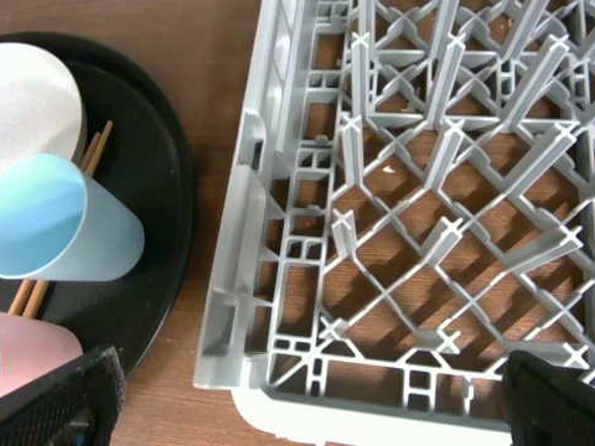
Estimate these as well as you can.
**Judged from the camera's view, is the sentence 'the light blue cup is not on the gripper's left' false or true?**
false

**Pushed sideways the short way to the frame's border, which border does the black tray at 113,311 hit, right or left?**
left

